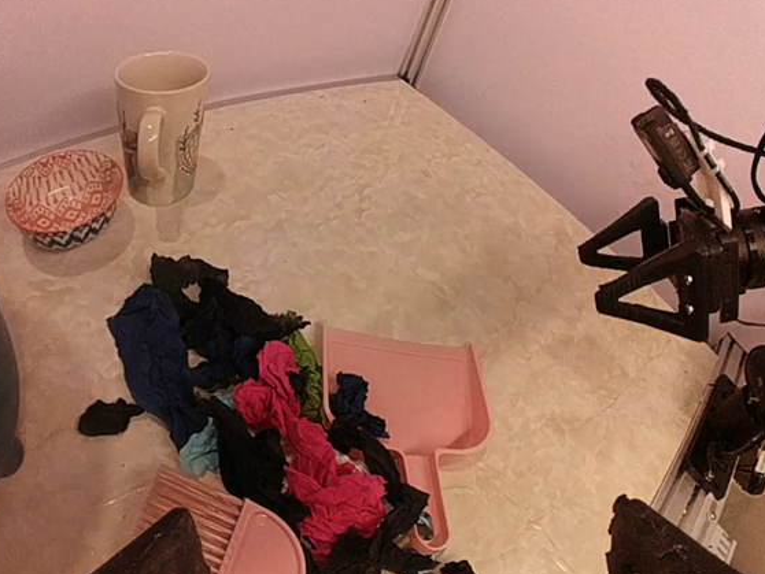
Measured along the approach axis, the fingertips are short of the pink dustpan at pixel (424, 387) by eleven inches.
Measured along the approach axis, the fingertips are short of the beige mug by thirteen inches.
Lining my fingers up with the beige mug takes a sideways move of eight inches left.
